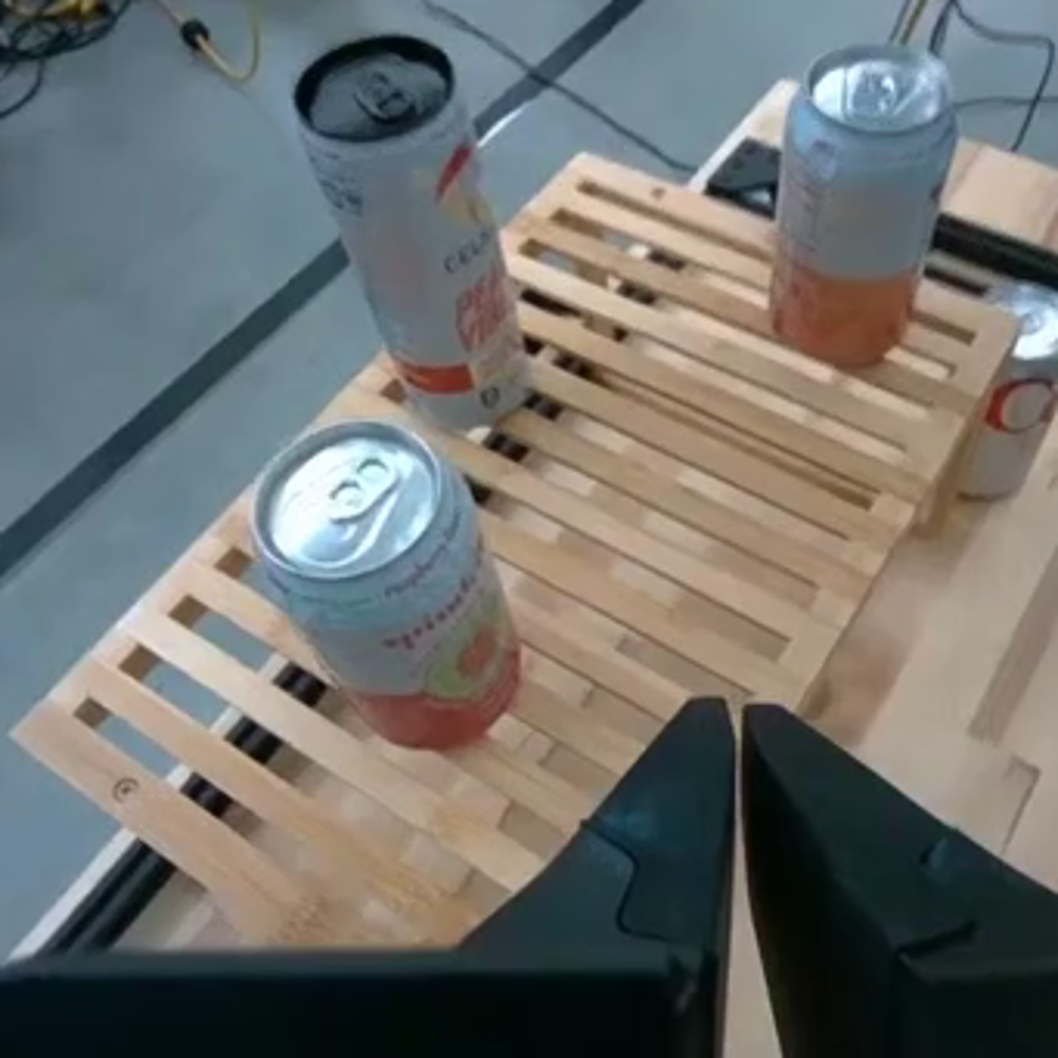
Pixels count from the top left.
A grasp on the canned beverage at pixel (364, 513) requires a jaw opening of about 2.2 in.
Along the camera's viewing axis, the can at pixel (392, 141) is 12.5 in out.
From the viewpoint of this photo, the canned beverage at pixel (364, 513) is 11.1 in away.
